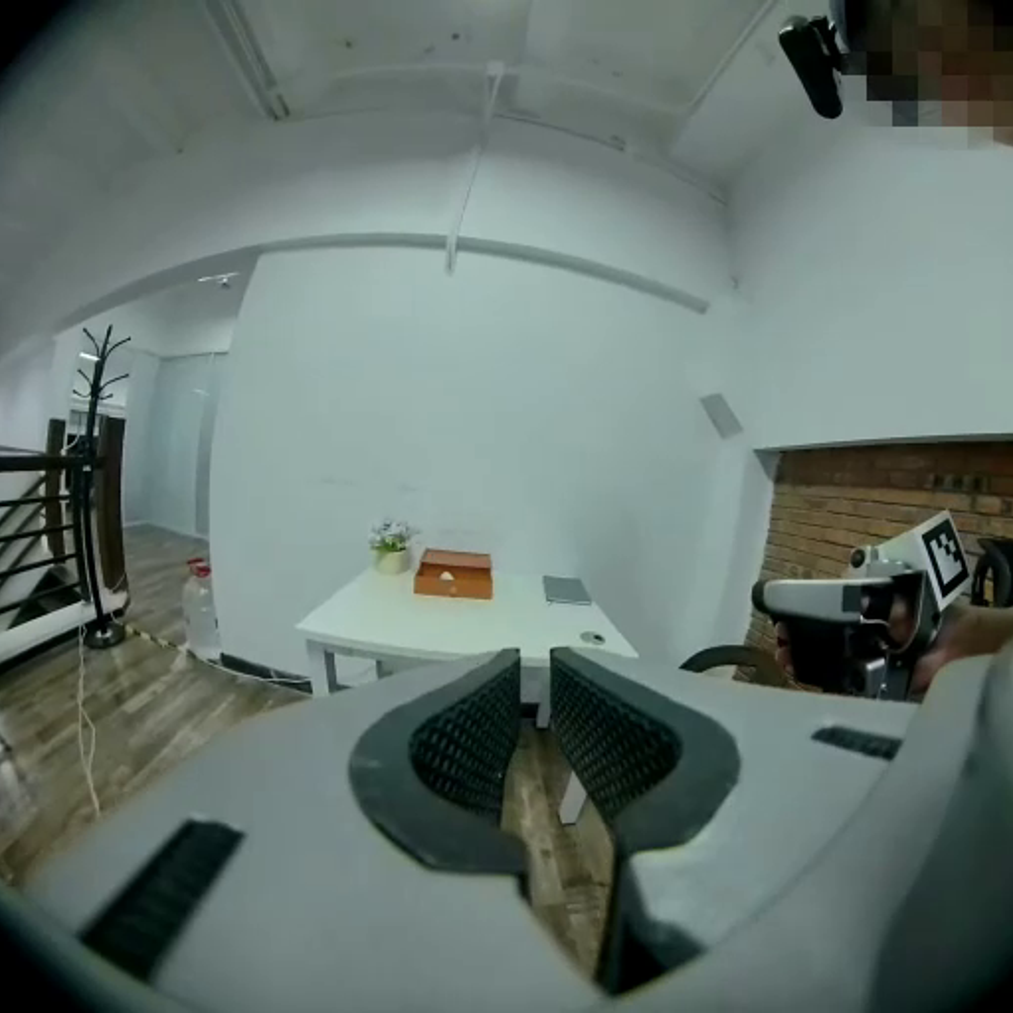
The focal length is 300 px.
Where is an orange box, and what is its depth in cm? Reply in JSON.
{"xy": [444, 574], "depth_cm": 95.5}
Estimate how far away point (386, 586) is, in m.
0.888
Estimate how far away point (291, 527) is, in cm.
110.3
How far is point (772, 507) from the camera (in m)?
1.191
